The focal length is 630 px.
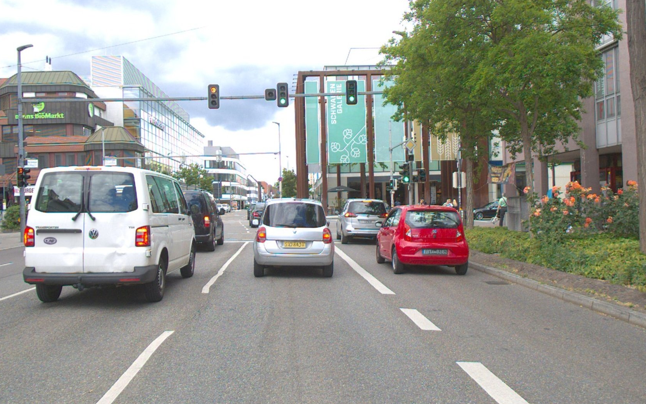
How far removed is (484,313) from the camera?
8637 mm

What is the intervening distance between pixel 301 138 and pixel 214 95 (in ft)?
99.9

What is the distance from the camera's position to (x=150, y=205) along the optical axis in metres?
9.06

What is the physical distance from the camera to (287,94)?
90.8 feet

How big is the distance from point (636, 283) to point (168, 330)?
7232 millimetres

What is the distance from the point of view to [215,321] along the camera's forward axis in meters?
8.03

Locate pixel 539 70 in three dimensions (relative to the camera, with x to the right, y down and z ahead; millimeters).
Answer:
(4956, -2867, 14382)

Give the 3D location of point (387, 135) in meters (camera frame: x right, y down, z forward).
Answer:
(6.05, -5.88, 58.55)

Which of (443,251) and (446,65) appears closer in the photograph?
(443,251)

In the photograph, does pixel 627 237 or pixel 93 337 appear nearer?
pixel 93 337

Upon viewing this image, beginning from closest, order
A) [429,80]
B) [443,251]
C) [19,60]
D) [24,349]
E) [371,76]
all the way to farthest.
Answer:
[24,349], [443,251], [429,80], [19,60], [371,76]

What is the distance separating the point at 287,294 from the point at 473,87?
8.90 metres

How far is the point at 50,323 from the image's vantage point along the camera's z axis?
26.0ft

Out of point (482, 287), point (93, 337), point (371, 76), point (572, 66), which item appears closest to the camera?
point (93, 337)

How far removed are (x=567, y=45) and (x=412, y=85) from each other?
5.94 m

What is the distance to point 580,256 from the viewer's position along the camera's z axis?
475 inches

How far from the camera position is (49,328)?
763cm

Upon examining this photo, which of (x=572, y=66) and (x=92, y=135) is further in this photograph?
(x=92, y=135)

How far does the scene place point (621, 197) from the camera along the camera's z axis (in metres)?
13.8

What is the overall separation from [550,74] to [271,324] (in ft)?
31.2

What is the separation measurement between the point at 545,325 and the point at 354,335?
8.39 feet

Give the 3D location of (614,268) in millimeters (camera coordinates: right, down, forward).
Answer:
(5139, 1124, 11154)

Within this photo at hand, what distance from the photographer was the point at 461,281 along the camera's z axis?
12.5 metres
